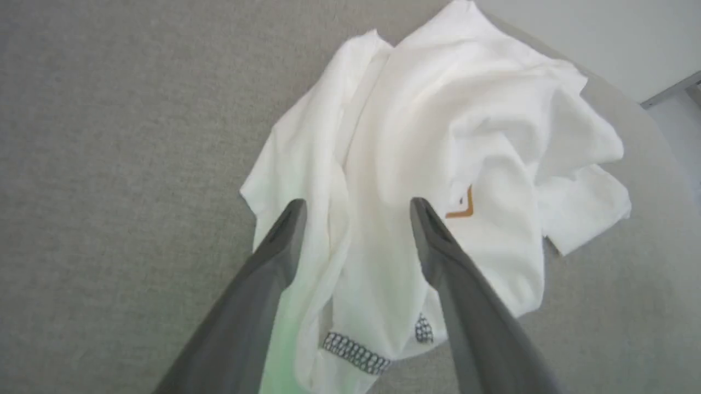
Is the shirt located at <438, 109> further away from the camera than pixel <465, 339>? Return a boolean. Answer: true
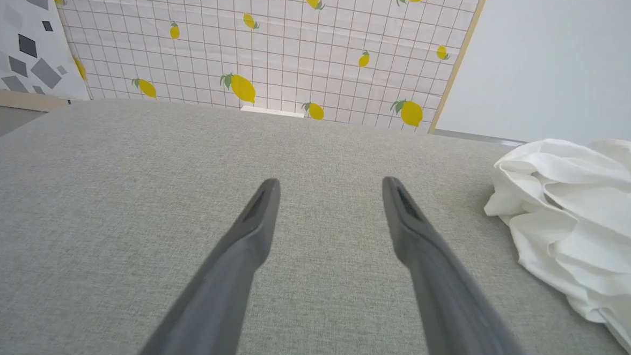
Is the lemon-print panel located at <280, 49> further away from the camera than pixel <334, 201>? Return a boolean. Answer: true
